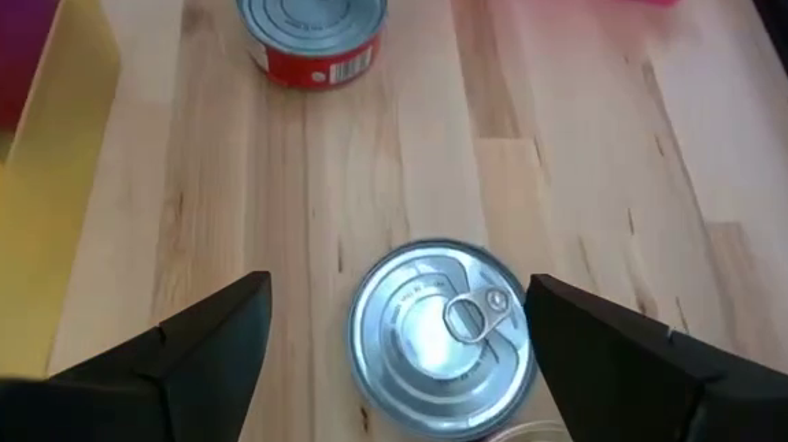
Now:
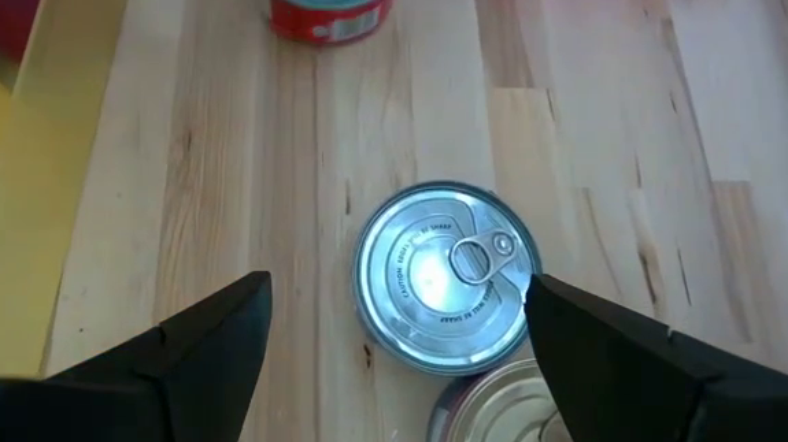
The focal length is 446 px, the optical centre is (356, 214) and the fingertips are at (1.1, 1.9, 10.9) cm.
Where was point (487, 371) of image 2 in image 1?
[487, 436]
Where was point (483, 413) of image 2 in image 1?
out of view
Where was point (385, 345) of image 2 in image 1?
[382, 409]
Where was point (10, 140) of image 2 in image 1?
[0, 215]
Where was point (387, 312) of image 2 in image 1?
[382, 374]
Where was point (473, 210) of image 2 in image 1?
[466, 266]
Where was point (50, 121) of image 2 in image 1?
[42, 190]
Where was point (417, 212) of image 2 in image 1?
[410, 270]
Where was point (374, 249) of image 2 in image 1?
[368, 309]
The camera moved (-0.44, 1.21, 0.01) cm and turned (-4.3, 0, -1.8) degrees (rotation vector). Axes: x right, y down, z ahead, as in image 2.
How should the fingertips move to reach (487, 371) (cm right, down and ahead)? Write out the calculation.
Same point in image 1: (487, 436)
Lens distortion: small
With the camera's turn undone = (487, 436) rotated by (4.3, 0, 1.8) degrees = (476, 399)
Parallax in y = 399 - 371 = 28 px
Pixels from centre = 399 - 214 = 185 px
Depth = (focal length * move down - pixels from centre * move ahead) / parallax = (446 * 1.21 - 185 * 0.01) / 28 = (539.66 - 1.85) / 28 = 537.81 / 28 = 19.2 cm
Right of the camera = (x - centre x) * depth / focal length = (487 - 356) * 19.2 / 446 = 5.6 cm
Down from the camera = (y - centre y) * depth / focal length = (371 - 214) * 19.2 / 446 = 6.8 cm
From the fingertips = (right, down, depth) - fingertips = (5.6, 6.8, 19.2) - (1.1, 1.9, 10.9) = (4.5, 4.9, 8.3) cm
Between the fingers? no
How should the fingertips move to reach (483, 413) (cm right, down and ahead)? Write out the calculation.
Same point in image 1: out of view, so can't triangulate
Estimated depth ~ 17.1 cm
Right of the camera = (x - centre x) * depth / focal length = (483 - 356) * 17.1 / 446 = 4.9 cm
Down from the camera = (y - centre y) * depth / focal length = (413 - 214) * 17.1 / 446 = 7.6 cm
From the fingertips = (right, down, depth) - fingertips = (4.9, 7.6, 17.1) - (1.1, 1.9, 10.9) = (3.8, 5.7, 6.2) cm
Between the fingers? no
